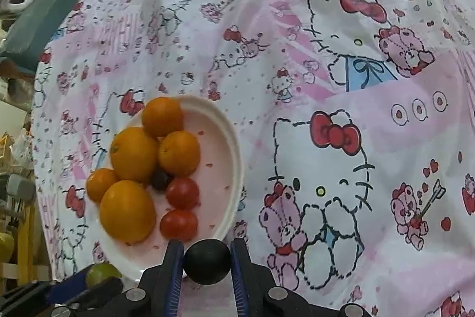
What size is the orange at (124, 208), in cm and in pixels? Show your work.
Real size: about 6.2 cm
Endpoints: (109, 189), (147, 236)
Size in the image = sqrt((147 - 109)^2 + (236 - 189)^2) = 60 px
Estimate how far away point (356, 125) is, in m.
0.168
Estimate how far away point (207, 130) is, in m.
0.250
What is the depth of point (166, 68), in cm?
29.2
